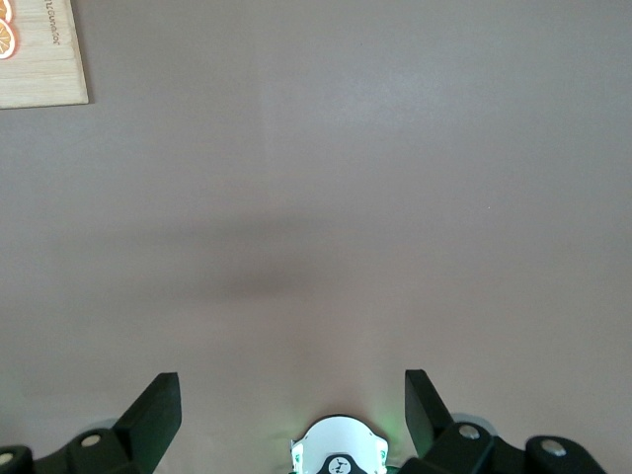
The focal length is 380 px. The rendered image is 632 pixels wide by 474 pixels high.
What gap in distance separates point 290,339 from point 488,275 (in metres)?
0.372

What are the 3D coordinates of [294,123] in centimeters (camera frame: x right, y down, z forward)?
(-3.8, -18.5, 61.8)

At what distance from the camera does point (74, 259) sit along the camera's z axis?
678mm

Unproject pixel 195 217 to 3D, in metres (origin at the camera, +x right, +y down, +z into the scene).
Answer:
(-0.212, -0.036, 0.657)

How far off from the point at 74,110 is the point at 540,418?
3.304 ft

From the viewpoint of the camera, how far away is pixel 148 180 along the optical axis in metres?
0.643

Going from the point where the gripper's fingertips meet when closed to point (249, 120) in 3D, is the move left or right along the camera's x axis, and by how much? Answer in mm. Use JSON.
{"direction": "left", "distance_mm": 101}

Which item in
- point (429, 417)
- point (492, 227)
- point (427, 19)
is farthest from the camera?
point (492, 227)

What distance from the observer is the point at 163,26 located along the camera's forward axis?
1.929 ft

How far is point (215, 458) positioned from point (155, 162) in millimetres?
595

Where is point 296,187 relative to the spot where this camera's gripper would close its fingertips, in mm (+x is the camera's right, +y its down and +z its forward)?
(-25, -146, 478)

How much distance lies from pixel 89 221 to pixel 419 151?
1.892 ft

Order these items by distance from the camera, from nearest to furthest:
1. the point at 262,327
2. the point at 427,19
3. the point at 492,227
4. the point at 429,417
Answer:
the point at 429,417
the point at 427,19
the point at 492,227
the point at 262,327

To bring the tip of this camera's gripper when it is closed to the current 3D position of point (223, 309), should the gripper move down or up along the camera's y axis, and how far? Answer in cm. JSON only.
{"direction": "down", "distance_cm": 6.9}

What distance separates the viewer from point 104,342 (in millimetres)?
715

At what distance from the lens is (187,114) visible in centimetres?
61.7

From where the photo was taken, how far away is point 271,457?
76.8 centimetres

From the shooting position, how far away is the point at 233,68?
0.601m

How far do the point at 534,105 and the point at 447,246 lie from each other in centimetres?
26.3

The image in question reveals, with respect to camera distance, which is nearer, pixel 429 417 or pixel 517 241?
pixel 429 417

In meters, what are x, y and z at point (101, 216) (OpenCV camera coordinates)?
(-0.377, -0.038, 0.659)

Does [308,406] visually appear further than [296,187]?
Yes

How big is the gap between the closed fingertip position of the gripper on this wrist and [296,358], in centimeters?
57.7

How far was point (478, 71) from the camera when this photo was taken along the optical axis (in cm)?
59.4

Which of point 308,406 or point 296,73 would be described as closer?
point 296,73

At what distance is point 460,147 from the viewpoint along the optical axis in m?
0.621

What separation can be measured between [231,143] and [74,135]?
263 millimetres
